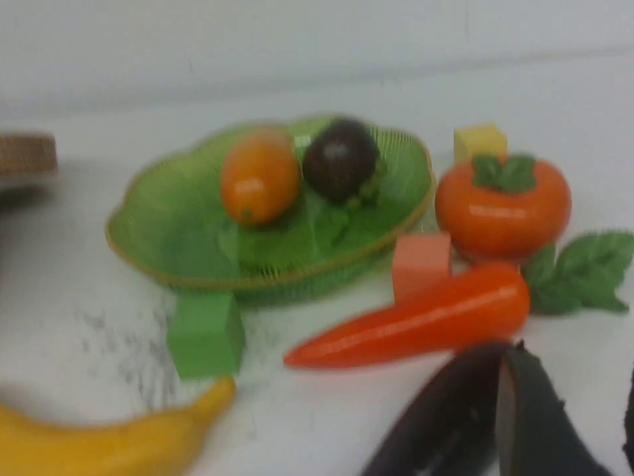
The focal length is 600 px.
From the camera's viewpoint, the closer of the spot at pixel <513, 105> and the eggplant at <438, 416> is the eggplant at <438, 416>.
Measured from the camera, the farther of the spot at pixel <218, 334> and the spot at pixel <584, 428> is the spot at pixel <218, 334>.
In camera coordinates, the spot at pixel <629, 83> has a depth of 62.3 centimetres.
